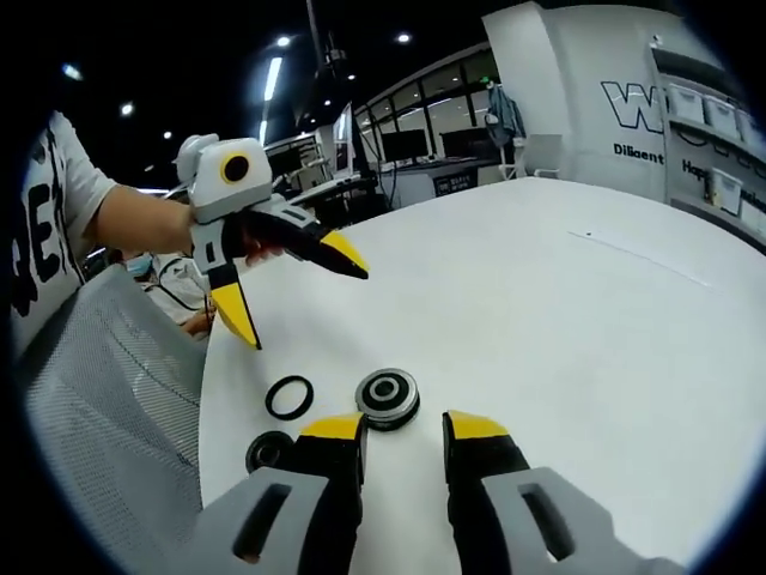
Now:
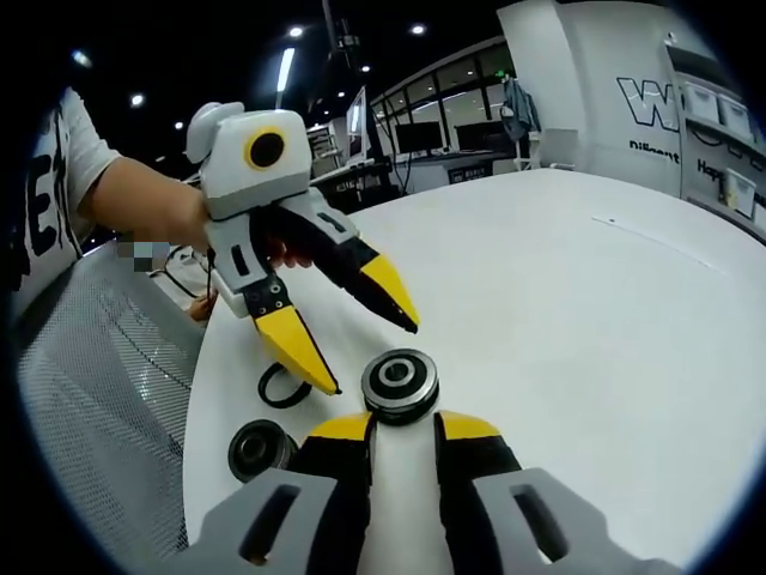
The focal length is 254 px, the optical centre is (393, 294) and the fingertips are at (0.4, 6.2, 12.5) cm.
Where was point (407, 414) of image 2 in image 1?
[394, 423]
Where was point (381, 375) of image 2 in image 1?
[371, 391]
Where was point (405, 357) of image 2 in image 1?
[391, 376]
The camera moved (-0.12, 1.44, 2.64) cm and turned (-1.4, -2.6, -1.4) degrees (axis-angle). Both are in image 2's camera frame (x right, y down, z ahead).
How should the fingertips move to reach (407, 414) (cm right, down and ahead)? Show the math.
In image 1: (394, 423)
Lens distortion: small
With the camera's turn undone = (394, 423) rotated by (1.4, 2.6, 1.4) degrees = (402, 416)
Parallax in x = 402 - 407 = -5 px, too small to triangulate
Depth ≈ 11.9 cm
Right of the camera ≈ 0.7 cm
Down from the camera ≈ 6.1 cm
Offset = (right, down, depth) - fingertips = (0.7, 6.1, 11.9) - (0.4, 6.2, 12.5) = (0.3, -0.1, -0.6) cm
Between the fingers? yes
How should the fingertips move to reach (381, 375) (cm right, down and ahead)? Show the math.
In image 1: (371, 391)
Lens distortion: small
With the camera's turn undone = (371, 391) rotated by (1.4, 2.6, 1.4) degrees = (380, 383)
Parallax in y = 383 - 375 = 8 px, too small to triangulate
Depth ≈ 13.2 cm
Right of the camera ≈ -0.7 cm
Down from the camera ≈ 4.4 cm
Offset = (right, down, depth) - fingertips = (-0.7, 4.4, 13.2) - (0.4, 6.2, 12.5) = (-1.1, -1.8, 0.7) cm
Between the fingers? maybe
